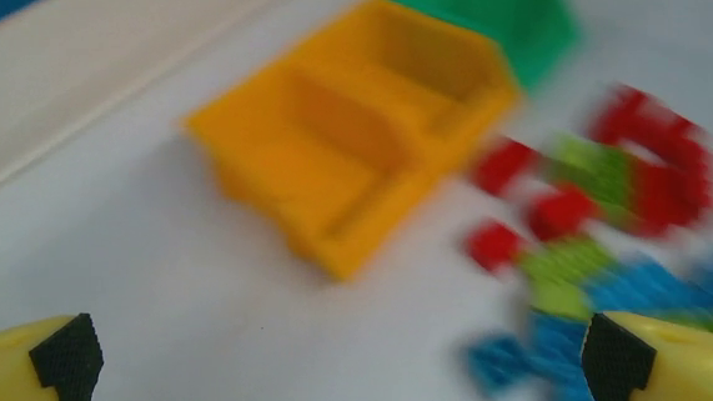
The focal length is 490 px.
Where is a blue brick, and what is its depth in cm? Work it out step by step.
Pixel: (498, 366)
Edge pixels: (472, 377), (523, 351)
Size in the image = √((523 − 472)² + (377 − 351)²) = 57 px
Actual size ≈ 3.6 cm
Depth = focal length × actual size ÷ size in the image = 490 × 3.6 ÷ 57 = 30.9 cm
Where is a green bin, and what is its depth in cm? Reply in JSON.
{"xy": [512, 6], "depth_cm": 52.4}
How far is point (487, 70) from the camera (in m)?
0.441
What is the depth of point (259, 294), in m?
0.373
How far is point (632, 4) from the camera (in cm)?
57.9
